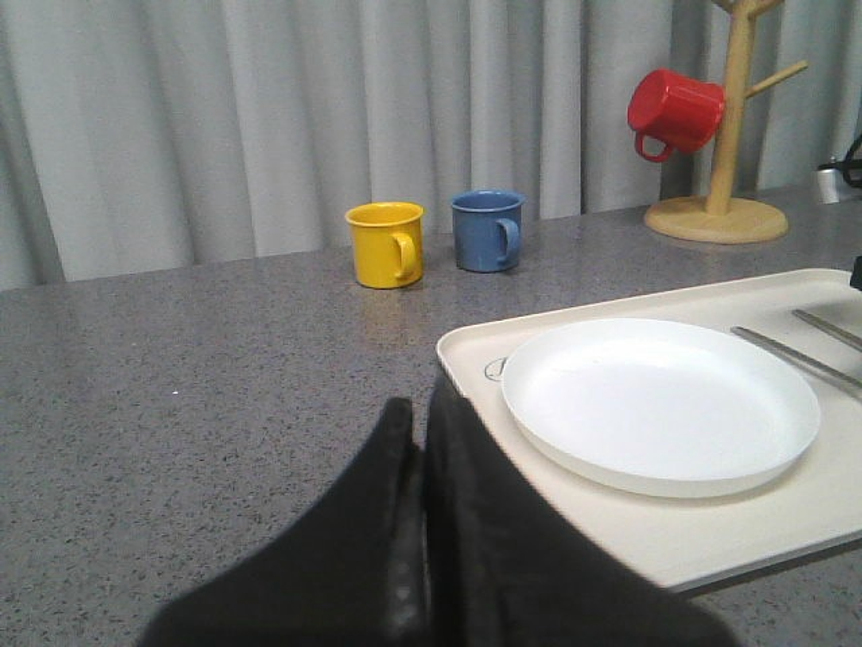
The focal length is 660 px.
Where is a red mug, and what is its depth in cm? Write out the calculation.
Position in the image: (675, 108)
Endpoints: (629, 106), (714, 132)
Size in pixels = √((714 − 629)² + (132 − 106)²) = 89 px
True size ≈ 9.4 cm
Depth = focal length × true size / size in pixels = 660 × 9.4 / 89 = 69.7 cm
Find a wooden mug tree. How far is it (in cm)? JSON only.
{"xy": [714, 219], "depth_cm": 75.0}
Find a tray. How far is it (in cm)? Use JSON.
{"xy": [683, 545], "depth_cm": 31.4}
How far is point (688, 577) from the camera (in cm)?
29.0
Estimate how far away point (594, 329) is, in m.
0.50
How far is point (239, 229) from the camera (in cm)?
75.0
